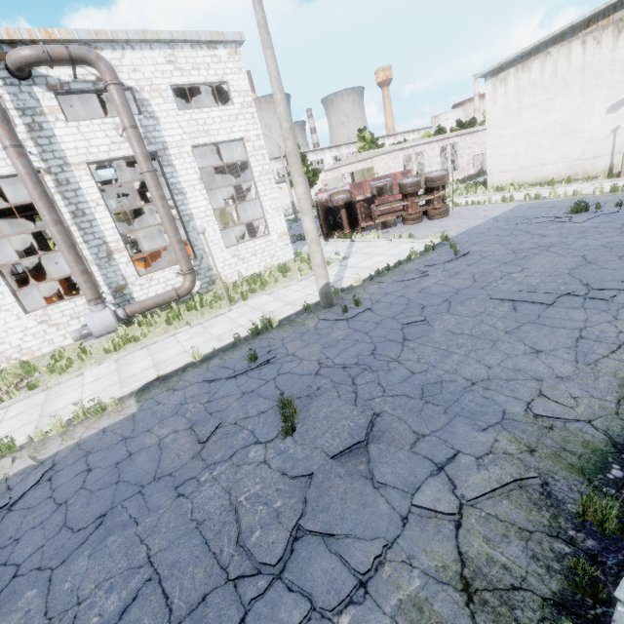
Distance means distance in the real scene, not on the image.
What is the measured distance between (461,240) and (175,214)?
1960 inches

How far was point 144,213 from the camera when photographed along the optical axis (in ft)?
97.0

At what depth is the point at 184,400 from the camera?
7.46 meters

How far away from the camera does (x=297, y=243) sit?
2412 centimetres

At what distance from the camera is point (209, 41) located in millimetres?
14594

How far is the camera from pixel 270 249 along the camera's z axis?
60.6 feet

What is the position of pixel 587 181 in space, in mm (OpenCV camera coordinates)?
(17104, -8083, 19375)

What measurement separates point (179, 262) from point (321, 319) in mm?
8704

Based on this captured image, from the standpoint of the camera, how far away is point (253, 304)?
12.7m

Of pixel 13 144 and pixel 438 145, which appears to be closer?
pixel 13 144

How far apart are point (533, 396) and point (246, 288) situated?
12.8 m

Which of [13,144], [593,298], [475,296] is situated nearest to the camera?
[593,298]

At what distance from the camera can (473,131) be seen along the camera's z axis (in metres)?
37.7

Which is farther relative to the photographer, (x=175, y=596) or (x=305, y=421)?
(x=305, y=421)

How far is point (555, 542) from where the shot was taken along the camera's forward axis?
3.26 metres

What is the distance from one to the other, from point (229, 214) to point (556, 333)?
28669mm

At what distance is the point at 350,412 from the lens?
561 centimetres

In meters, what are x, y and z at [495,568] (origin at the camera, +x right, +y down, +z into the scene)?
(1.87, 2.62, 3.18)

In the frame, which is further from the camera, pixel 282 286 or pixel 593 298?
pixel 282 286

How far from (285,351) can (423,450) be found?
466cm

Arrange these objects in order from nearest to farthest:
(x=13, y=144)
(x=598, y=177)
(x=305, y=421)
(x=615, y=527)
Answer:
(x=615, y=527), (x=305, y=421), (x=13, y=144), (x=598, y=177)

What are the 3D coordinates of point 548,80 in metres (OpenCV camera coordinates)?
(14.94, -14.64, 19.72)

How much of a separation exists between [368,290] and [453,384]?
5.95 metres
